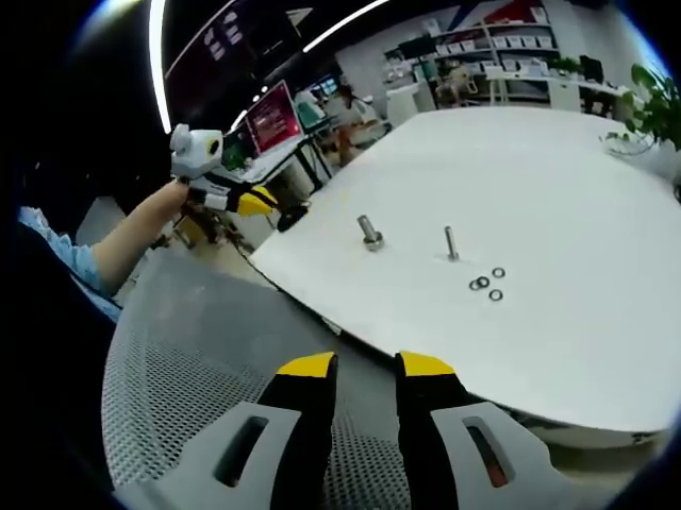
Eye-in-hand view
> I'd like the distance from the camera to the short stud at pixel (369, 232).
394 mm
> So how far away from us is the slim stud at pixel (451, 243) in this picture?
299 mm
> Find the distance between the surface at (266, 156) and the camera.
865 mm
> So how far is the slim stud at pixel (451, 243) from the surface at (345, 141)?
2560 mm
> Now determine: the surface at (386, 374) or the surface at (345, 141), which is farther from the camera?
the surface at (345, 141)
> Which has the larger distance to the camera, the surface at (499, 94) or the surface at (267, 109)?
the surface at (499, 94)
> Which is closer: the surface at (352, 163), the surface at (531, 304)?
the surface at (531, 304)
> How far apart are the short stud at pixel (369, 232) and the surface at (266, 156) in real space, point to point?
738 mm
